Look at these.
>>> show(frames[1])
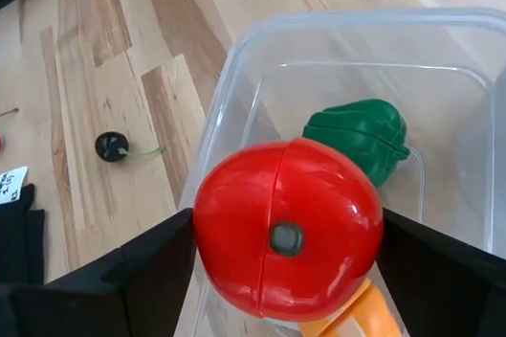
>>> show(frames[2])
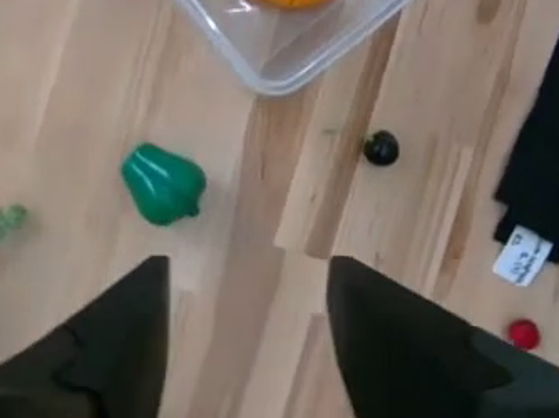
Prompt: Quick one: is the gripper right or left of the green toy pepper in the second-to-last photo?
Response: left

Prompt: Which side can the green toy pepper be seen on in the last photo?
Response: left

